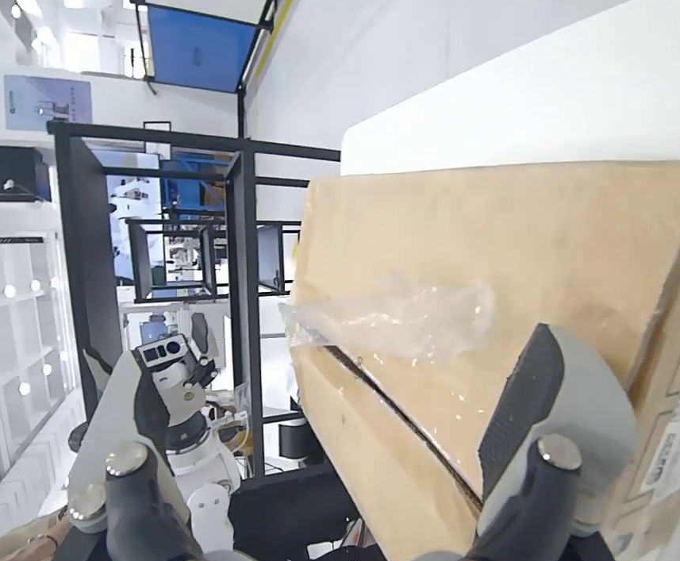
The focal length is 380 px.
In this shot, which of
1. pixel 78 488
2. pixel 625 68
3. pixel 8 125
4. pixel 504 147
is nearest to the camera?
pixel 78 488

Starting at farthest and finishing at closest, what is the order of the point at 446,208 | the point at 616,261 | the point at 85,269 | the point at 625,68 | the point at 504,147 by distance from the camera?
the point at 85,269 > the point at 504,147 > the point at 625,68 > the point at 446,208 > the point at 616,261

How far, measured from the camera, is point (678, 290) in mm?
93

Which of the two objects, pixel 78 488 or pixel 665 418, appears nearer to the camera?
pixel 78 488

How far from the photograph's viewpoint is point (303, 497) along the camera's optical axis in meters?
0.89

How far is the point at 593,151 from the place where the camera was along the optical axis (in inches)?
10.79

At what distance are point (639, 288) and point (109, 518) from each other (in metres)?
0.13

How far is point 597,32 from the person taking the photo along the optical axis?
0.27m

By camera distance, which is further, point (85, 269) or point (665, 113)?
point (85, 269)

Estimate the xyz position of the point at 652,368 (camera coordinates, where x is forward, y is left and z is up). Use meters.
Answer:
(0.097, -0.084, -0.024)

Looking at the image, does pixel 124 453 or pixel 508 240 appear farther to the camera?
pixel 508 240

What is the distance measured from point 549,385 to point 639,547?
110mm

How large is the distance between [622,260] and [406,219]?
0.11 meters

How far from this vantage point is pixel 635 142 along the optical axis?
0.24 metres

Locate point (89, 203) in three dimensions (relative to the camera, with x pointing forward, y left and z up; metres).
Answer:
(0.728, 0.473, 0.141)

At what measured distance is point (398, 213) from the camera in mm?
208

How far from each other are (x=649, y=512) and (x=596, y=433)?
0.09 meters

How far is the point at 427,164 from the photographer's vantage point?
1.558 ft

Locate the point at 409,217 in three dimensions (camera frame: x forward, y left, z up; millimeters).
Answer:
(198, -35, 31)

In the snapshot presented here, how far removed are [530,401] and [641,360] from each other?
40 millimetres

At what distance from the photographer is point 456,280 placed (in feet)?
0.54

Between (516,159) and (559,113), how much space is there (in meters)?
0.05

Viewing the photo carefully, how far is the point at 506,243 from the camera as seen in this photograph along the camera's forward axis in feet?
0.46
